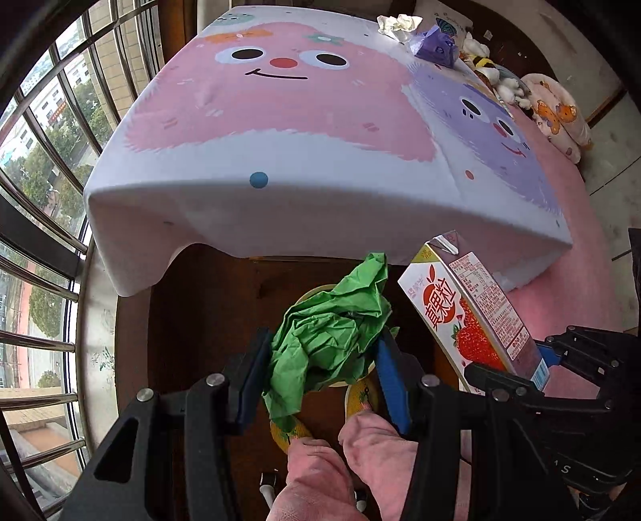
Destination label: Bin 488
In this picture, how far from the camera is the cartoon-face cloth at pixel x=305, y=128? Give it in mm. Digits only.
182

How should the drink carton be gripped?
Gently by its sides, without squeezing.

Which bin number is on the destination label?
The destination label says bin 488.

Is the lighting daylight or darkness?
Daylight

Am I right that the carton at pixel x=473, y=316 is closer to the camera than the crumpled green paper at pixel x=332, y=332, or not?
No.

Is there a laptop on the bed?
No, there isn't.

